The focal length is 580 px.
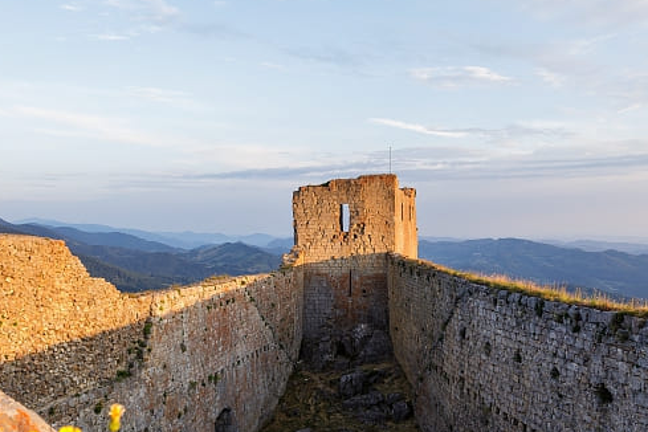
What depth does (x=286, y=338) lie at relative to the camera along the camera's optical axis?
84.8 ft

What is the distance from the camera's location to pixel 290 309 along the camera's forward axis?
26496 millimetres

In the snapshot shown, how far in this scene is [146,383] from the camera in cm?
1510

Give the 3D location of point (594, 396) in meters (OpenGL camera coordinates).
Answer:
(5.26, -3.54, -10.74)

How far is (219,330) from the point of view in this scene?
63.7ft

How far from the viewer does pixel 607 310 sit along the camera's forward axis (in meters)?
10.8

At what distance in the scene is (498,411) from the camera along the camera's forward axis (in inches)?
571

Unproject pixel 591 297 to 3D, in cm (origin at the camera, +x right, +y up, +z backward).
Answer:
(582, -183, -1230)

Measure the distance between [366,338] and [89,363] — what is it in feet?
51.3

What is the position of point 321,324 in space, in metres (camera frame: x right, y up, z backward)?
(-0.08, -5.48, -28.23)

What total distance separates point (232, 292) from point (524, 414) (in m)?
11.1

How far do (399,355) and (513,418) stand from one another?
38.5ft

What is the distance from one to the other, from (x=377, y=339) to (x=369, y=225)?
221 inches

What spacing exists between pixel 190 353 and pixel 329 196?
13.2 m

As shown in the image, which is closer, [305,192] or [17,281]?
[17,281]

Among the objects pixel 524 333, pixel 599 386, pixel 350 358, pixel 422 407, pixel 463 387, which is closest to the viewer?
pixel 599 386

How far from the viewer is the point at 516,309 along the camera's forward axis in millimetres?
13903

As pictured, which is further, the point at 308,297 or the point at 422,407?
the point at 308,297

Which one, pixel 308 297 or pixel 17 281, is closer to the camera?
pixel 17 281

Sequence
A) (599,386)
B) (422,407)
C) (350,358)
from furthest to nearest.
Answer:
(350,358)
(422,407)
(599,386)

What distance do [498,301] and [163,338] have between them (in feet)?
30.1

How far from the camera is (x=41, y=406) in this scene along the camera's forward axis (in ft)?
40.0

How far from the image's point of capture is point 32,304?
40.6ft
